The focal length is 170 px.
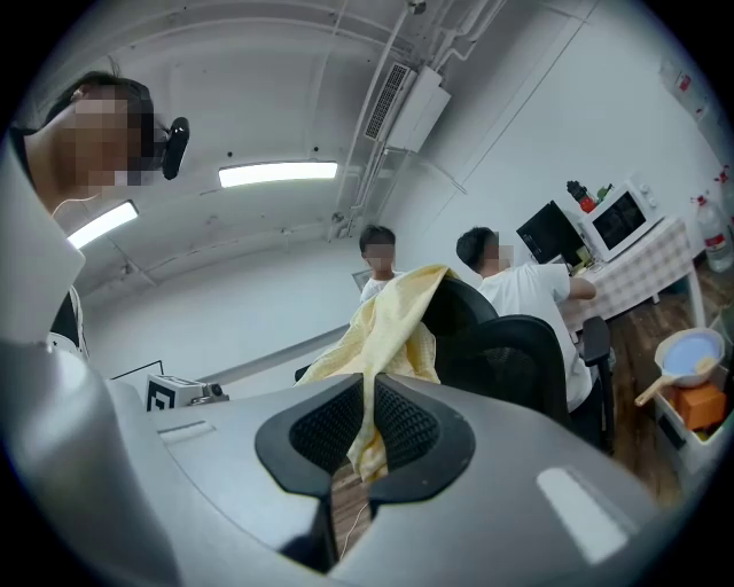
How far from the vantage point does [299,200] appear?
7.994ft

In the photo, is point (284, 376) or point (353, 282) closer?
point (284, 376)

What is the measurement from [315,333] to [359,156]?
273.4cm

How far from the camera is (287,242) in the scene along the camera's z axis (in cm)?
260.9

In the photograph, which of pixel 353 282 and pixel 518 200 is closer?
pixel 518 200

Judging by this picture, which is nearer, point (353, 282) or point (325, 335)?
point (325, 335)

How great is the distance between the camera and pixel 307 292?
2.663 meters

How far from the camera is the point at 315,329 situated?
246.9cm

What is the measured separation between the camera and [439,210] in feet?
7.362

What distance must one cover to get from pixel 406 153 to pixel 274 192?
2.021 metres

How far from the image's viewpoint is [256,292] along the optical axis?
2372 mm

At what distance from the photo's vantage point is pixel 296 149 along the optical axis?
1783 mm

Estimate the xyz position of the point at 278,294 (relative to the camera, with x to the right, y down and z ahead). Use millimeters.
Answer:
(-1409, 90, 2491)

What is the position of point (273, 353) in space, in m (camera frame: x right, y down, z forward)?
(-1.319, 0.901, 2.123)

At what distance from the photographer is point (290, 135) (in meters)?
1.592

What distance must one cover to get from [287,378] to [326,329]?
0.890 metres

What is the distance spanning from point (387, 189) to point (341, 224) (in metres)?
1.035
